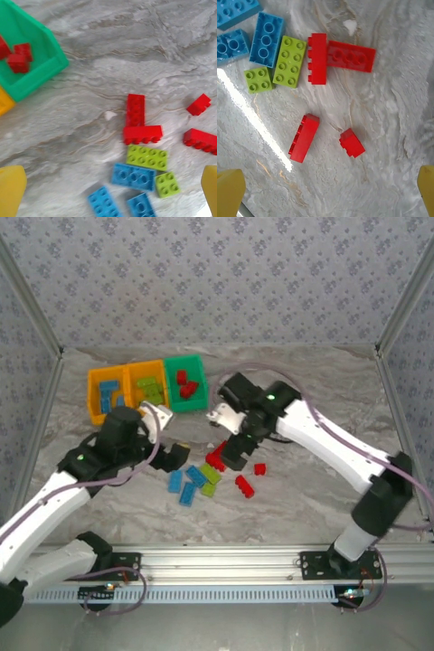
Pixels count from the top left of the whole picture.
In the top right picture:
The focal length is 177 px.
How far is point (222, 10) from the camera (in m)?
0.214
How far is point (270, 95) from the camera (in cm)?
25.8
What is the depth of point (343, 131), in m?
0.275
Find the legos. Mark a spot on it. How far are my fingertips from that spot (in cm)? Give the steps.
Where the fingertips would meet: at (331, 175), depth ≈ 9.3 cm
Legos: at (291, 61), depth ≈ 23.4 cm
Ahead = object depth - fingertip depth = 23.4 - 9.3 = 14.1 cm
Right of the fingertips ≈ -5.1 cm
Down from the fingertips ≈ -9.8 cm
Total distance = √(ahead² + right² + down²) = √(14.1² + (-5.1)² + (-9.8)²) = 17.9 cm
